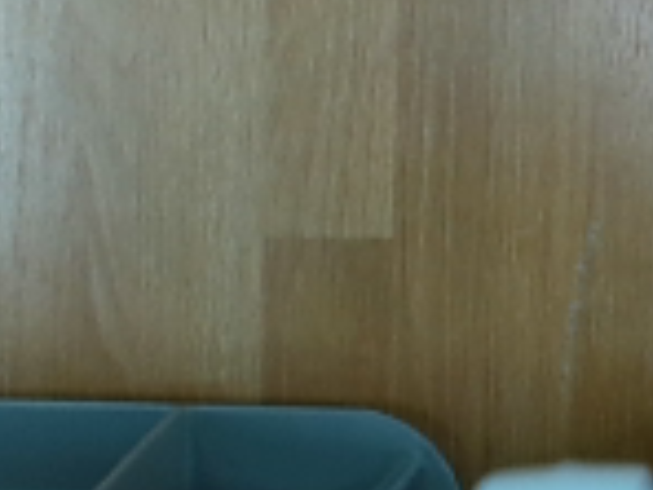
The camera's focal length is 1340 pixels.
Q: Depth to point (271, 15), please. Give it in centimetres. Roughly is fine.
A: 28 centimetres, roughly.
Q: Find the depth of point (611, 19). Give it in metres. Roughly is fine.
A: The depth is 0.27 metres.
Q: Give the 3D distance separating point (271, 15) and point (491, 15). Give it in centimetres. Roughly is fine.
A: It comes to 5 centimetres.
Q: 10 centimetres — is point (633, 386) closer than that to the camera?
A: No.
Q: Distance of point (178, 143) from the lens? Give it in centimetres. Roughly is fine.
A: I'd estimate 28 centimetres.
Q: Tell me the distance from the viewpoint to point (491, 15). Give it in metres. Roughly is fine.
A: I'd estimate 0.28 metres.
